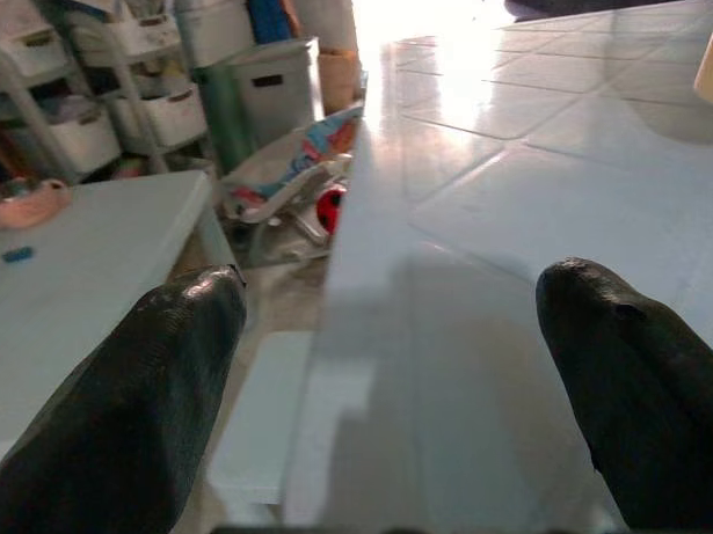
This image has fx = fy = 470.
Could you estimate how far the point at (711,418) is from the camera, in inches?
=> 2 in
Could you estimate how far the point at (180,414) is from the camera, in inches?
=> 3 in
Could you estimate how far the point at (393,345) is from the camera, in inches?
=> 6 in
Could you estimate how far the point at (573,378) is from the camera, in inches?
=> 4 in
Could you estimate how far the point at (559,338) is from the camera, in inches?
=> 4 in
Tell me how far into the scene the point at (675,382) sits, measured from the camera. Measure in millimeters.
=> 63 mm
